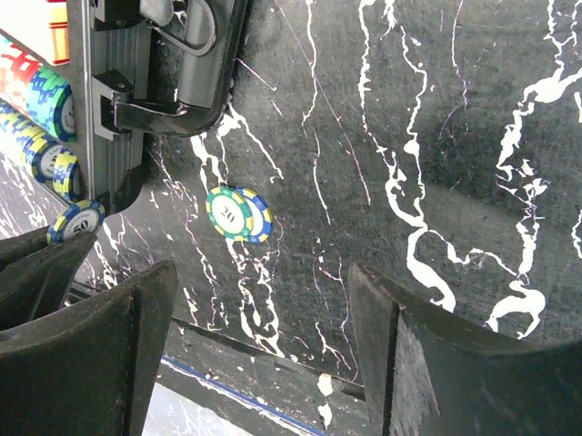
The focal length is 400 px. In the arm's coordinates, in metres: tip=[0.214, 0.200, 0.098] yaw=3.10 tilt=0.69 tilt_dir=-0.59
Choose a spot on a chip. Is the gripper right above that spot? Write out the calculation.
Chip: at (227, 208)
Going straight down, the gripper lands at: (356, 188)
Gap right in the picture ≈ -0.087 m
Gap up in the picture ≈ -0.036 m
Picture right, in the arm's axes = (cos(yaw), sin(yaw)) = (cos(3.10), sin(3.10)) = (-0.999, 0.042)
Picture up, in the arm's axes = (-sin(yaw), cos(yaw)) = (-0.042, -0.999)
Move = gap right · picture right + gap up · picture up = -0.087 · (-0.999, 0.042) + (-0.036) · (-0.042, -0.999) = (0.088, 0.032) m
Target = tip + move = (0.214, 0.200) + (0.088, 0.032) = (0.302, 0.232) m
Distance to move = √(0.088² + 0.032²) = 0.094 m
Lined up (within 0.02 m)? 0.094 ≥ 0.02, so no
